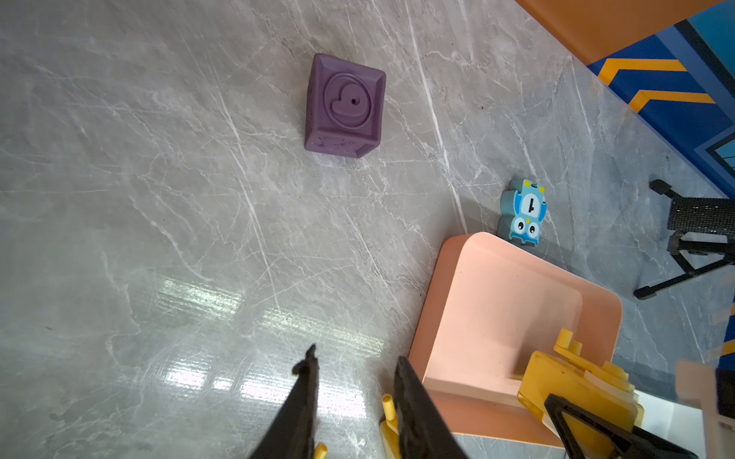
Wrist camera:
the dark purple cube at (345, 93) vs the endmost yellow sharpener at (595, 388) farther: endmost yellow sharpener
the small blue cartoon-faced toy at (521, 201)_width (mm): 57
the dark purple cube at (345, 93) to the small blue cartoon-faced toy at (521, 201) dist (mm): 235
